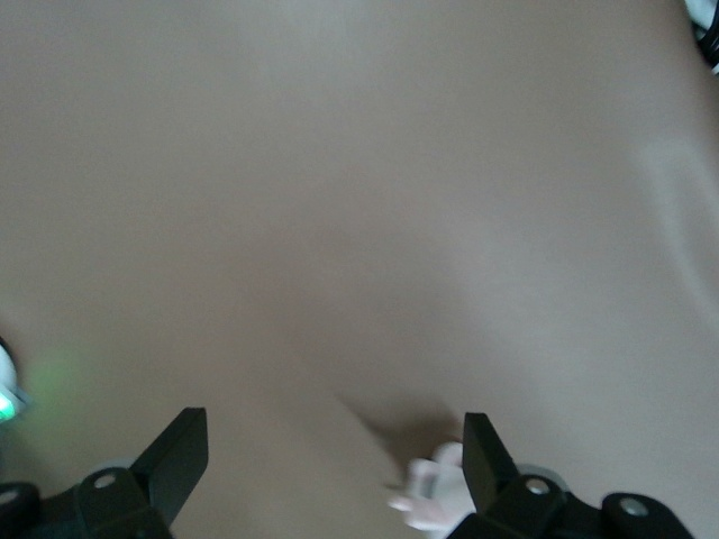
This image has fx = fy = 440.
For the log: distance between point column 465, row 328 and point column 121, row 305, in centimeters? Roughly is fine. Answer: Approximately 46 cm
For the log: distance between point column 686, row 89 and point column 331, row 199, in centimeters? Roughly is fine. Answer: Approximately 42 cm
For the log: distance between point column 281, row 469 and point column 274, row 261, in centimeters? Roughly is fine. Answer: Approximately 33 cm
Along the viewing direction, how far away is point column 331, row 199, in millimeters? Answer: Approximately 527 mm
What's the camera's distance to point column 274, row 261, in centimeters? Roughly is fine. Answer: Approximately 55 cm
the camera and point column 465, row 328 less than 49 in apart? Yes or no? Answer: Yes
